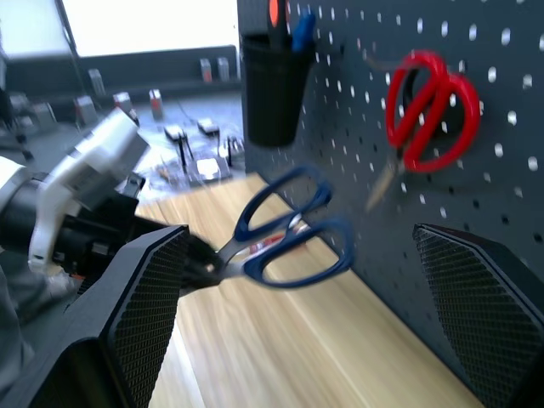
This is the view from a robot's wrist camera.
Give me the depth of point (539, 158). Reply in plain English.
Close to 0.207 m.

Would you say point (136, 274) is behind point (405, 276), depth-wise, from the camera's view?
no

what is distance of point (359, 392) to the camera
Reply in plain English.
The depth is 0.315 m.

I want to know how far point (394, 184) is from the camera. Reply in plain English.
That's 0.322 m.

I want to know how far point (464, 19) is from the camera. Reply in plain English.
I'd estimate 0.226 m.

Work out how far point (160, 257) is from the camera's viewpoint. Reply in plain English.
Its depth is about 0.081 m.

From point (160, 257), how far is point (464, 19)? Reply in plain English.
Somewhere around 0.256 m.

